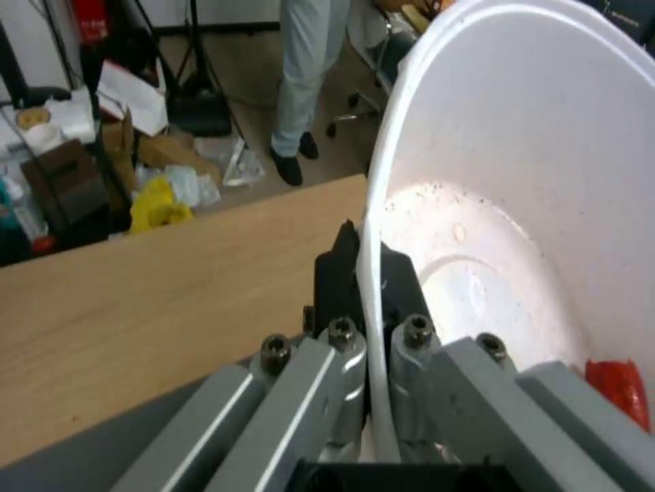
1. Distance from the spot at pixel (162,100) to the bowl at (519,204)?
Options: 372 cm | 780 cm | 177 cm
177 cm
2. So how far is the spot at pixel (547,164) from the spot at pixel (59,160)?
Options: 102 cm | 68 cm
102 cm
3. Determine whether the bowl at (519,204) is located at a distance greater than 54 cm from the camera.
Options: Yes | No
No
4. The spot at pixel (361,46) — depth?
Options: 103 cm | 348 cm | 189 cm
189 cm
